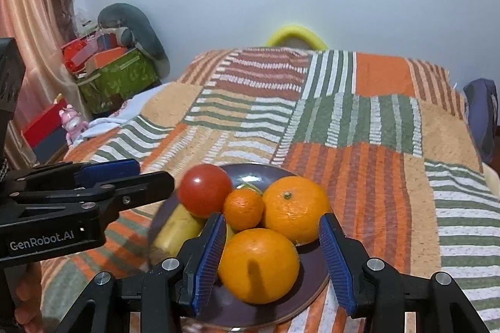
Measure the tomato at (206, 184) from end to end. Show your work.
Actual span ≈ 4.7 cm
Edge pixels: (192, 214), (216, 166)
Span in the image = √((216 − 192)² + (214 − 166)²) = 54 px
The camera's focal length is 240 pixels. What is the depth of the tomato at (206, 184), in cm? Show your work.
Depth = focal length × actual span ÷ span in the image = 240 × 4.7 ÷ 54 = 20.9 cm
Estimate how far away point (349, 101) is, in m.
0.37
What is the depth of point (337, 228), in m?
0.10
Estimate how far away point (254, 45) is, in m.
1.23
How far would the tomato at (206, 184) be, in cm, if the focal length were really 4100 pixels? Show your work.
Depth = focal length × actual span ÷ span in the image = 4100 × 4.7 ÷ 54 = 356.9 cm
